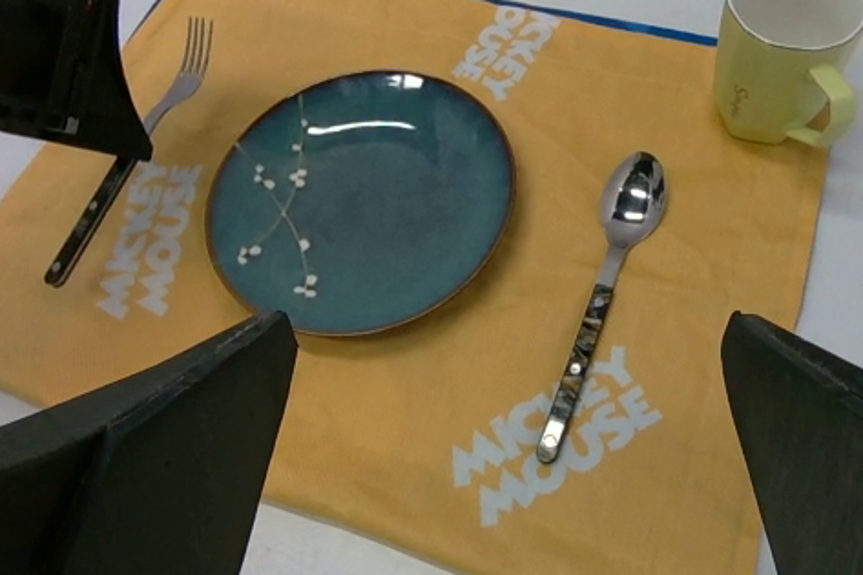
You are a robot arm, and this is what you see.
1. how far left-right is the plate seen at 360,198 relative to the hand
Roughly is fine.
Left 10 centimetres.
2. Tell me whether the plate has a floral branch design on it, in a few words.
Yes, it does.
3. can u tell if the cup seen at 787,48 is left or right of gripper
Right.
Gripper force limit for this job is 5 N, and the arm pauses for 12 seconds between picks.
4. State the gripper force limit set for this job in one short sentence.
The gripper force limit is 5 N.
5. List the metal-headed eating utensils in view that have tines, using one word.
Fork
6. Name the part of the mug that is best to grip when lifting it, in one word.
Handle
